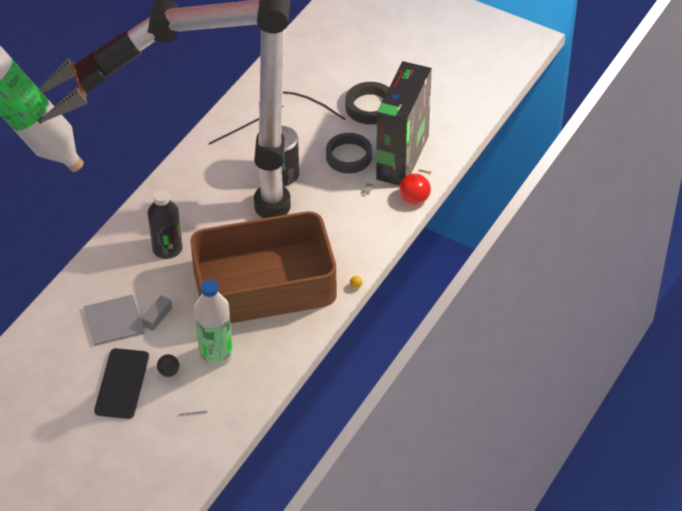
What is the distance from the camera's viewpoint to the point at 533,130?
4201mm

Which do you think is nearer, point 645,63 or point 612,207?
point 645,63

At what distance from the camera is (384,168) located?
3616 millimetres

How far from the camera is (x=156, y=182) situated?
11.973ft

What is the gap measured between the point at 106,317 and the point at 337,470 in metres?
0.881

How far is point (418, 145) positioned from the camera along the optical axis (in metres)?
3.656

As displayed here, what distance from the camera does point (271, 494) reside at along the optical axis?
13.544ft

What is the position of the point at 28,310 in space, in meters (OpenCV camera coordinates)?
(-0.603, 0.106, 3.428)

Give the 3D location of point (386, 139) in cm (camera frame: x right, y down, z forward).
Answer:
(9.0, -23.2, 355.2)

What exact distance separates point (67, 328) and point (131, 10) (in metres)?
2.046

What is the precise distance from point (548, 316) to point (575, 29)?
1897mm

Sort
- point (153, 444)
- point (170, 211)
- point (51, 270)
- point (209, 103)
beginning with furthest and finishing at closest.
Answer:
point (209, 103) > point (51, 270) > point (170, 211) > point (153, 444)

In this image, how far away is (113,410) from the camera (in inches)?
128.34

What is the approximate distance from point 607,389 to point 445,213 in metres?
0.643

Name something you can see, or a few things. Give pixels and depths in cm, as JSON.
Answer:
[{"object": "block", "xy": [156, 313], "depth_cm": 338.9}]

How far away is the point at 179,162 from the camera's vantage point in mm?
3686

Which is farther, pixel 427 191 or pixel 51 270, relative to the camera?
pixel 51 270

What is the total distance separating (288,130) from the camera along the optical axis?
359.0cm
